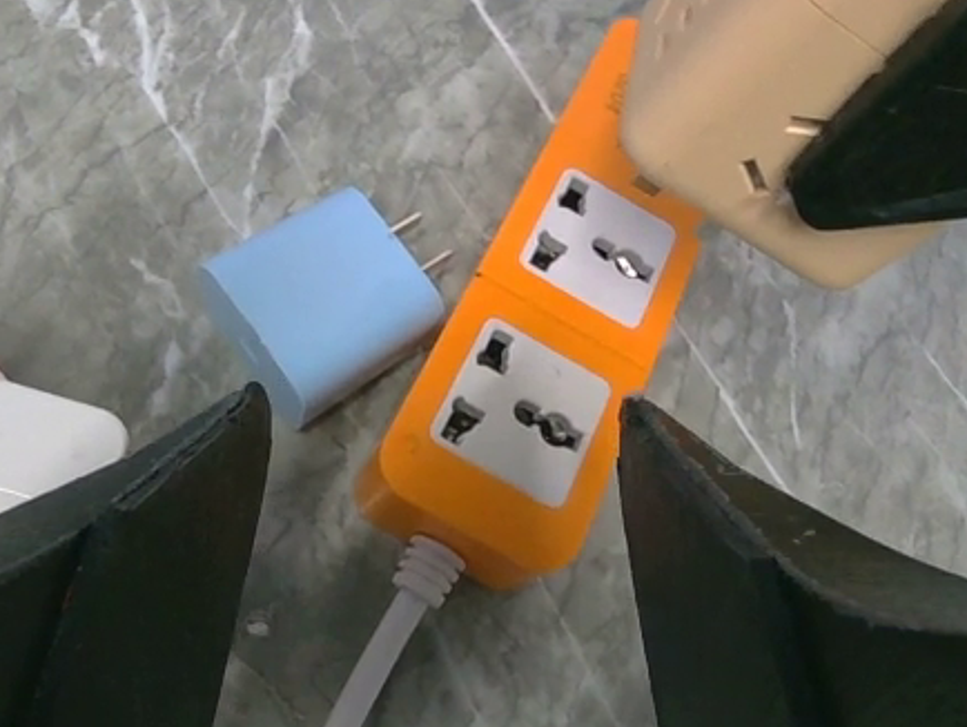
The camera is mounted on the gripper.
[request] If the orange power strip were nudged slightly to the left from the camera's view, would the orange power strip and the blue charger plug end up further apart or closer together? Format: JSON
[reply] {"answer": "closer together"}
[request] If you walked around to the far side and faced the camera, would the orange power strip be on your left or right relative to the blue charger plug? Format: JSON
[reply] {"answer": "left"}
